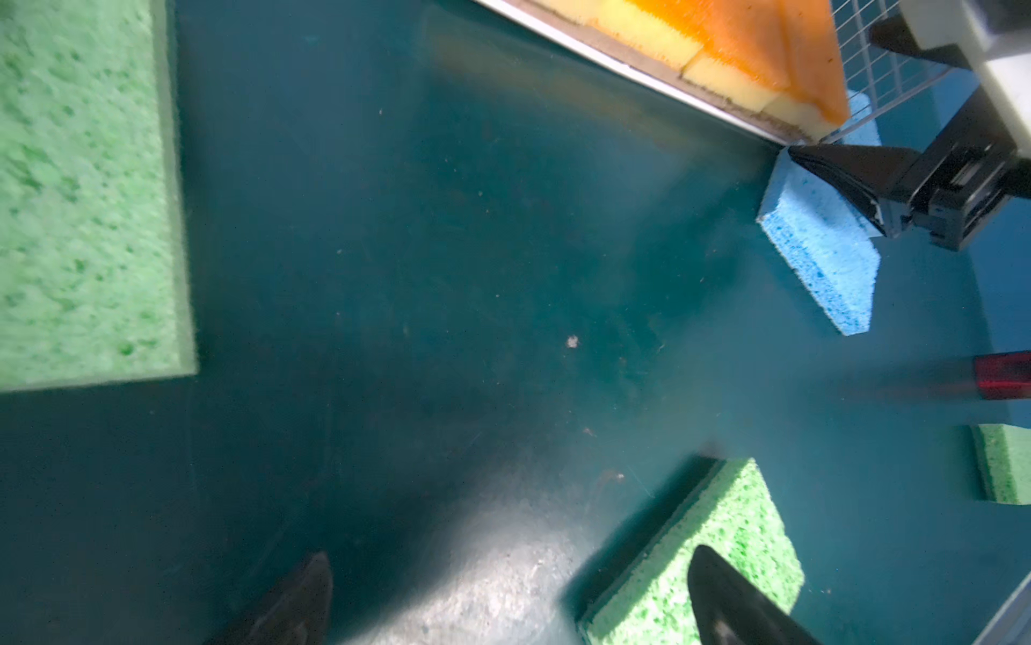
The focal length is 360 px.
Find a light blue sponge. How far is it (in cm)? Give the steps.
Pixel: (814, 227)
Edges: (772, 171), (872, 301)
Size in pixels = sqrt((872 - 772)**2 + (301 - 171)**2) = 164 px
Actual size ~ 12.0 cm
Distance = focal length * actual size / size in pixels = 360 * 12.0 / 164 = 26.3 cm
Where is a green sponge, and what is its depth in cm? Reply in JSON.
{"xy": [94, 299], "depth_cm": 8.3}
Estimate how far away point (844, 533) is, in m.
0.241
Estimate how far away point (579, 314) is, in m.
0.168
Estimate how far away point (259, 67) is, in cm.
12.3
